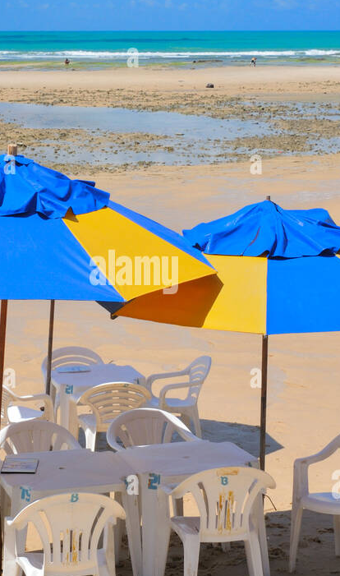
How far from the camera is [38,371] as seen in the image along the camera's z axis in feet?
32.4

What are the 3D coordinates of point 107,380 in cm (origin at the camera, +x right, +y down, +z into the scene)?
(-53, 78, 807)

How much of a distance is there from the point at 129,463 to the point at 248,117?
103 feet

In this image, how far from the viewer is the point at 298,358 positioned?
10.6m

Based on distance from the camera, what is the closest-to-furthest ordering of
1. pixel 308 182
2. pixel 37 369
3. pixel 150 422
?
pixel 150 422, pixel 37 369, pixel 308 182

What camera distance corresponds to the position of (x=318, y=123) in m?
33.9

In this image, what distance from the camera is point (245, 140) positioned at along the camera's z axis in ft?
95.7

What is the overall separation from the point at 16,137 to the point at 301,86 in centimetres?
2876

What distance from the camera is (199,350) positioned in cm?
1083

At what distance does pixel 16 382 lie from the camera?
9.45 m

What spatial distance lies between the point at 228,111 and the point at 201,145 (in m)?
11.2

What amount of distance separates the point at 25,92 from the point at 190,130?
1790 cm

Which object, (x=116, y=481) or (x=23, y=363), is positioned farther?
(x=23, y=363)

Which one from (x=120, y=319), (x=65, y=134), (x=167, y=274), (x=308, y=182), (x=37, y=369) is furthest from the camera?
(x=65, y=134)

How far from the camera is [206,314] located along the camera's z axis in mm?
5255

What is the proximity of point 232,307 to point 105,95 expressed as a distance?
41.9 metres

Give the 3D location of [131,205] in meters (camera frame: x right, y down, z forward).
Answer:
(-0.71, -1.53, 17.93)

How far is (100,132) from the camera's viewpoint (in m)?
30.7

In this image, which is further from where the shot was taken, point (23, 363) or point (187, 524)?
point (23, 363)

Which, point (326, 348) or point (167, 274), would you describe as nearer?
point (167, 274)

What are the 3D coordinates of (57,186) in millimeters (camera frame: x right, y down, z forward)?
(-644, -576, 5514)

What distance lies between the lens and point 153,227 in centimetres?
569

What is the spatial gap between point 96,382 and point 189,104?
34.5 m
